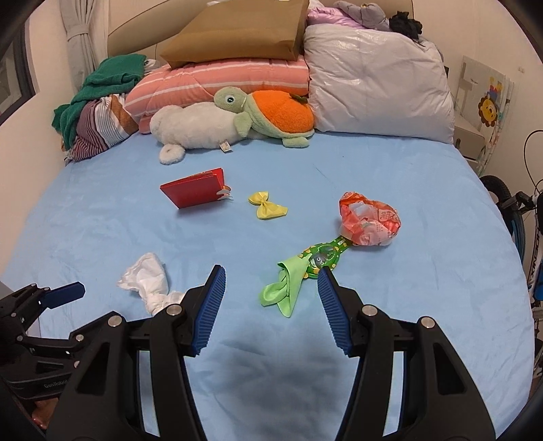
Could you check if the red folded card at [195, 191] is closer to the camera than 18 cm?
Nope.
Tell me which of the green wrapper at [295, 275] and the pink striped quilt at [221, 81] sits nearer to the lens. Use a full sentence.
In the comparison between the green wrapper at [295, 275] and the pink striped quilt at [221, 81], the closer to the camera is the green wrapper.
If you measured from the camera, how much farther would the white pillow at [377, 84] be than the crumpled red plastic wrapper at [369, 221]? Report lengths in centimetres. Use a full sentence.
Relative to the crumpled red plastic wrapper at [369, 221], the white pillow at [377, 84] is further back by 13.0 cm.
Give me the depth of the yellow bow-shaped scrap at [266, 205]. Report lengths in centimetres. Use a full sentence.
The picture puts the yellow bow-shaped scrap at [266, 205] at a depth of 33.2 cm.
I'm checking: the point at [431, 95] further than 30 cm from the camera?
Yep.
Find the real distance, not the image one, between the point at [266, 354] and the crumpled red plastic wrapper at [369, 221]. Report lengths in centimetres. Use a full sentence.
From the point at [266, 354] to the crumpled red plastic wrapper at [369, 221] it is 20.5 cm.
Between the point at [297, 168] and the point at [266, 354], which is further from where the shot was taken? Use a full sentence.
From the camera's viewpoint, the farther of the point at [266, 354] and the point at [297, 168] is the point at [297, 168].
